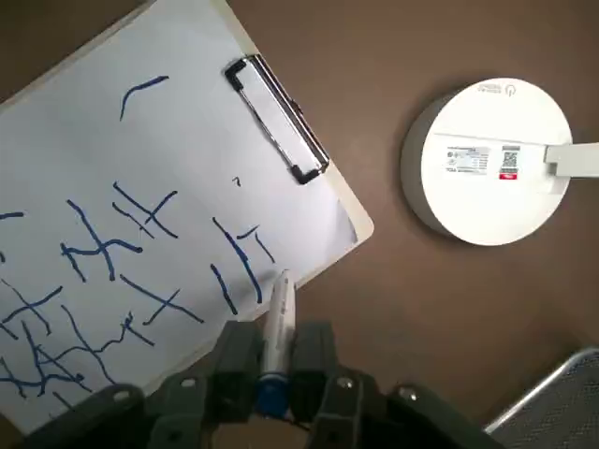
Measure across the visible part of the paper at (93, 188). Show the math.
Physical size ≈ 21.3 cm
Edge pixels: (32, 92), (198, 350)
Apparent size = √((198 - 32)² + (350 - 92)²) = 307 px
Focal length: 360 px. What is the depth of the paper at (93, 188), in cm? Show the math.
Depth = focal length × physical size / apparent size = 360 × 21.3 / 307 = 25.0 cm
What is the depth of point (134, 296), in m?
0.27
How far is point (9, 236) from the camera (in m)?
0.25
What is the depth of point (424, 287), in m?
0.30
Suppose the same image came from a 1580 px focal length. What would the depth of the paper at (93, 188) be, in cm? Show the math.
Depth = focal length × physical size / apparent size = 1580 × 21.3 / 307 = 109.6 cm
